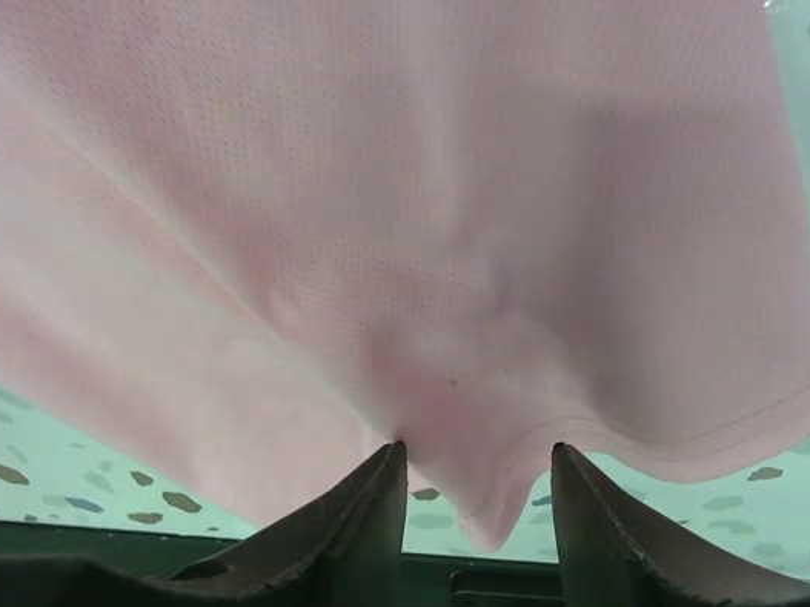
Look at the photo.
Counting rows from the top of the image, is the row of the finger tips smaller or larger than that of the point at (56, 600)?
smaller
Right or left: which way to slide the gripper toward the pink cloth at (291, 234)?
left
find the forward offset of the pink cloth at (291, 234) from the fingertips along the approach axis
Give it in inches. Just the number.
1
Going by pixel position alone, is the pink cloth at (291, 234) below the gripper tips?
no
